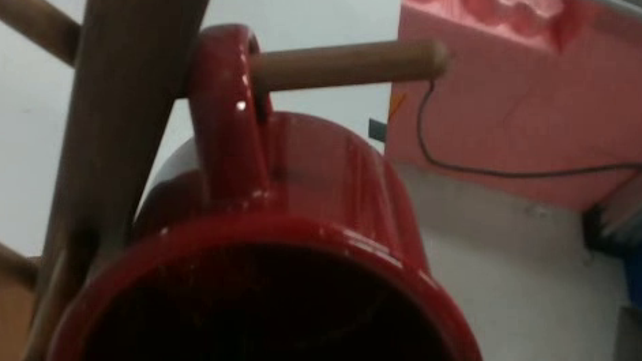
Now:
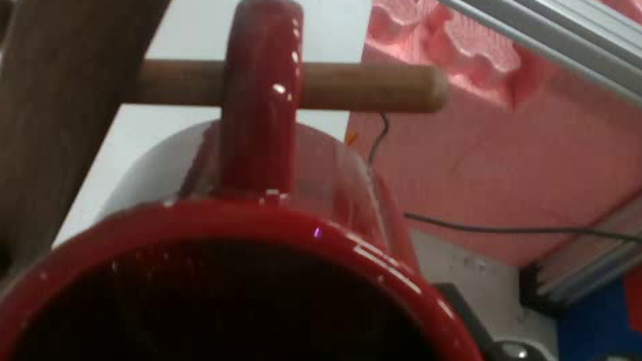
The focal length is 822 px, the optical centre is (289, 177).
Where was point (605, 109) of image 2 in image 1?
out of view
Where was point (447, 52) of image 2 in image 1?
[488, 4]
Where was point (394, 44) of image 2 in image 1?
[433, 2]
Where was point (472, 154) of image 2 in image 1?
[522, 102]
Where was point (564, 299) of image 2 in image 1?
[630, 238]
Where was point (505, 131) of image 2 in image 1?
[553, 76]
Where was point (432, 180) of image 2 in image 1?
[485, 132]
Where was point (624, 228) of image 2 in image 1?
out of view
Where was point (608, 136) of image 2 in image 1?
out of view
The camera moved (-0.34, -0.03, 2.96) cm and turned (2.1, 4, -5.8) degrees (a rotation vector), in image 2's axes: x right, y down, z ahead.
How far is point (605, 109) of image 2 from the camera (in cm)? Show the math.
In image 1: out of view, so can't triangulate
Estimated depth ≈ 108.4 cm
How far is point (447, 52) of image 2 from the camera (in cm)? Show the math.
In image 1: (488, 4)
Lens distortion: small
With the camera's turn undone = (488, 4) rotated by (-2.1, -4, 5.8) degrees = (442, 55)
Shift in x = 442 − 447 = -5 px, too small to triangulate
Estimated depth ≈ 108.7 cm
